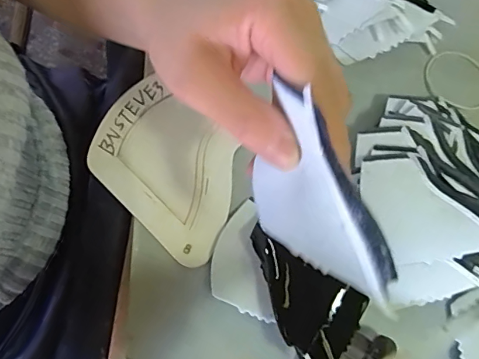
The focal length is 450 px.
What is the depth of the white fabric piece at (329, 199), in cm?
18.4
